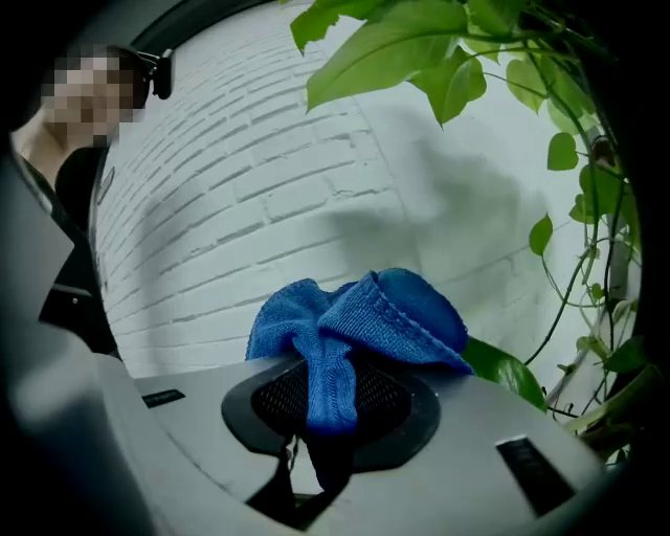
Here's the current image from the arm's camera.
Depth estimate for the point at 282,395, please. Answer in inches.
around 2.6 in
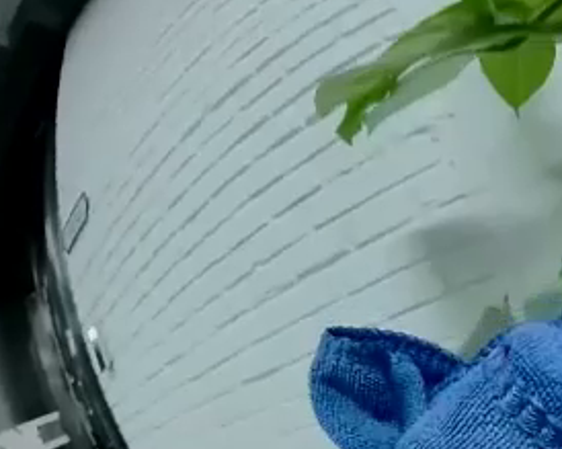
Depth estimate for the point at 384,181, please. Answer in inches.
around 21.4 in
